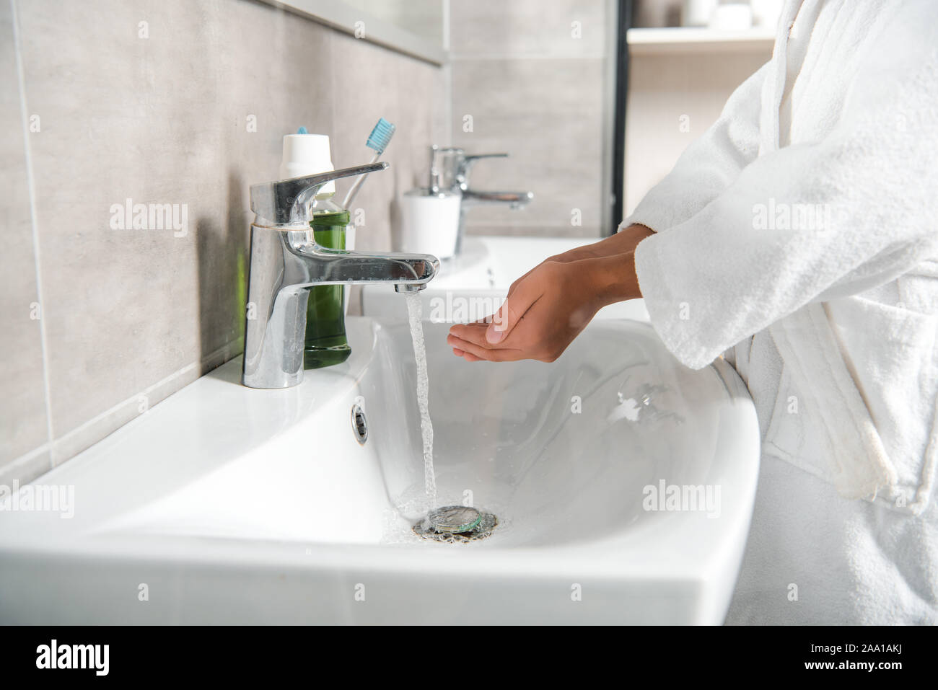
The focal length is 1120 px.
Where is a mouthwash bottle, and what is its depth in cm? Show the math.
Pixel: (327, 236)
Opposite edges: (303, 127), (329, 365)
Apparent span = √((329 − 303)² + (365 − 127)²) = 239 px
True span ≈ 19.8 cm
Depth = focal length × true span ÷ apparent span = 1120 × 19.8 ÷ 239 = 92.8 cm
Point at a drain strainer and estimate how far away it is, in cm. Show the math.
Pixel: (456, 524)
Opposite edges: (413, 526), (497, 522)
Apparent span = √((497 − 413)² + (526 − 522)²) = 84 px
True span ≈ 6.5 cm
Depth = focal length × true span ÷ apparent span = 1120 × 6.5 ÷ 84 = 86.7 cm
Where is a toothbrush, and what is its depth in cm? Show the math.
Pixel: (375, 146)
Opposite edges: (345, 208), (387, 121)
Apparent span = √((387 − 345)² + (208 − 121)²) = 97 px
True span ≈ 8.3 cm
Depth = focal length × true span ÷ apparent span = 1120 × 8.3 ÷ 97 = 95.8 cm
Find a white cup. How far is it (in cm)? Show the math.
Pixel: (428, 223)
Opposite edges: (422, 253), (434, 194)
Apparent span = √((434 − 422)² + (253 − 194)²) = 60 px
True span ≈ 7.4 cm
Depth = focal length × true span ÷ apparent span = 1120 × 7.4 ÷ 60 = 138.1 cm
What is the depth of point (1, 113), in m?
0.68
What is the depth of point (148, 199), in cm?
79.4
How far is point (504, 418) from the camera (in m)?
1.02
